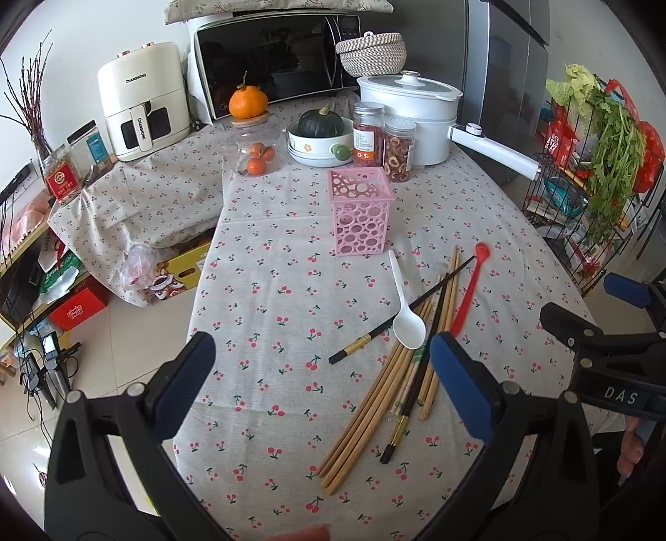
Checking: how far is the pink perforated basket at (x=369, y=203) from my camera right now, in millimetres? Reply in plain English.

Seen from the camera, the pink perforated basket at (x=369, y=203) lies at a depth of 290 mm.

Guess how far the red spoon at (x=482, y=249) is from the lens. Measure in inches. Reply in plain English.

The distance between the lens and the red spoon at (x=482, y=249) is 13.4 in.

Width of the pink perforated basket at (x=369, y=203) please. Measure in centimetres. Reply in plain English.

Width-wise, the pink perforated basket at (x=369, y=203) comes in at 6.8 cm.

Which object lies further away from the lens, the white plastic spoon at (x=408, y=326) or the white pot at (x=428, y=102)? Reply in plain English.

Measured from the camera, the farther of the white plastic spoon at (x=408, y=326) and the white pot at (x=428, y=102) is the white pot.

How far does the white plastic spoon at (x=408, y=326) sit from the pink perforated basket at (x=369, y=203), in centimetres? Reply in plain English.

Straight-line distance, the pink perforated basket at (x=369, y=203) to the white plastic spoon at (x=408, y=326): 14.7 cm.

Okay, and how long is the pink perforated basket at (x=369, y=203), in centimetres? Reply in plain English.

The overall length of the pink perforated basket at (x=369, y=203) works out to 11.8 cm.

